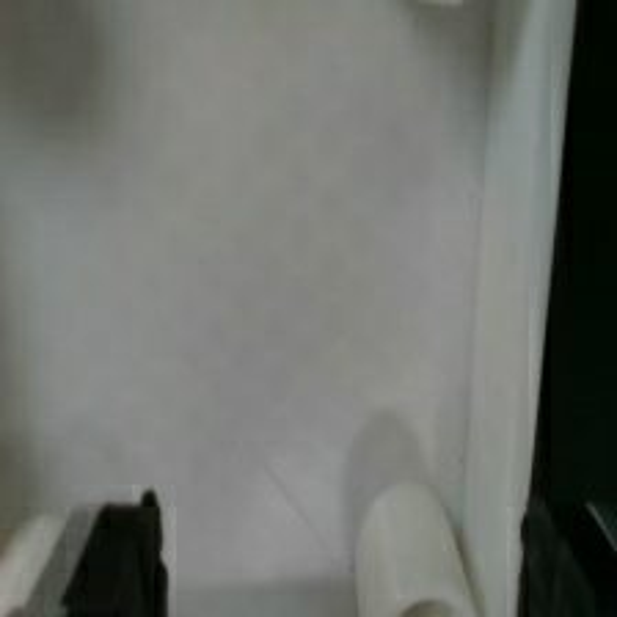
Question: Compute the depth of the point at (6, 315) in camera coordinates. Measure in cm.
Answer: Approx. 12.3 centimeters

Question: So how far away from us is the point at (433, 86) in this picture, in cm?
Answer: Approx. 11.7 centimeters

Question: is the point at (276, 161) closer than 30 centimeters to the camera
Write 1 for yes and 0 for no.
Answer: 1

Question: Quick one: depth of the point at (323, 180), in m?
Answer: Approx. 0.120 meters

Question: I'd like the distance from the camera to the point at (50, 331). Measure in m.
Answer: Approx. 0.125 meters

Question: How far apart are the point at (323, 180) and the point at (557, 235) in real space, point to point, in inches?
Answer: Approx. 2.7 inches

